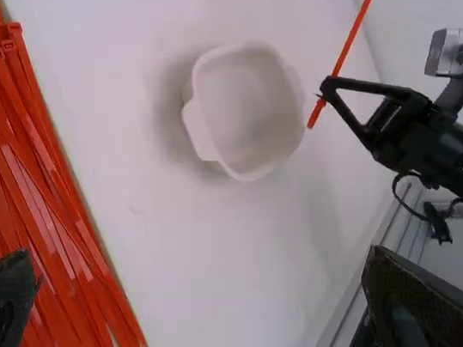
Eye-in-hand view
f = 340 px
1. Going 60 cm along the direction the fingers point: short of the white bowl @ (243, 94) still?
no
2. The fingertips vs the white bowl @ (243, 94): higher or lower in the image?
The fingertips are lower in the image.
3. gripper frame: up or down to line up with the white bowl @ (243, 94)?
You'd move down.
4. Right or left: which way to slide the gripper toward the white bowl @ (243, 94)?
Right, as far as I can tell.
